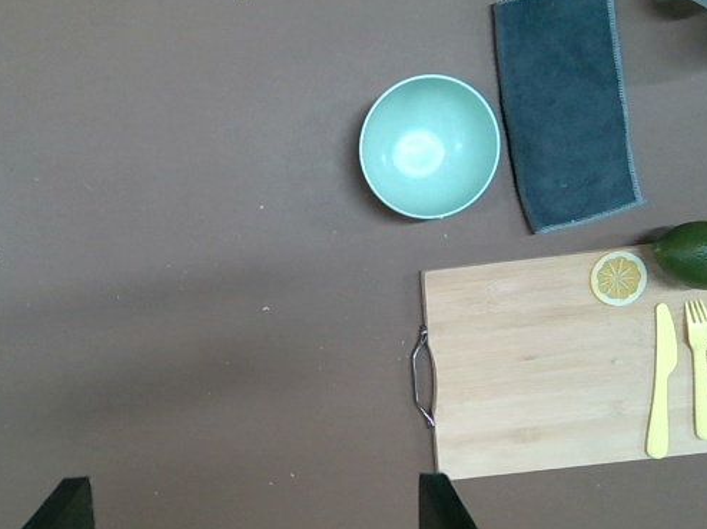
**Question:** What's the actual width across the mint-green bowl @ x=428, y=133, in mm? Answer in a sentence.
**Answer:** The estimated width of the mint-green bowl @ x=428, y=133 is 133 mm.

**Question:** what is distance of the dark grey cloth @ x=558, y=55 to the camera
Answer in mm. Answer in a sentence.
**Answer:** Looking through the camera, the dark grey cloth @ x=558, y=55 is about 554 mm away.

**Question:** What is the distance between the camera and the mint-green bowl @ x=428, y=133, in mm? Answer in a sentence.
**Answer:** The mint-green bowl @ x=428, y=133 has a depth from the camera of 559 mm.

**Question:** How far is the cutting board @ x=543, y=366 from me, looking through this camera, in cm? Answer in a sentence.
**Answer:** The camera sees the cutting board @ x=543, y=366 at a depth of 59.6 cm.

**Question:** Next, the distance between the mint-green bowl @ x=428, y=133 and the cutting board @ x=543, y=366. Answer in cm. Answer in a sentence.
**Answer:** From the mint-green bowl @ x=428, y=133 to the cutting board @ x=543, y=366 it is 27.9 cm.

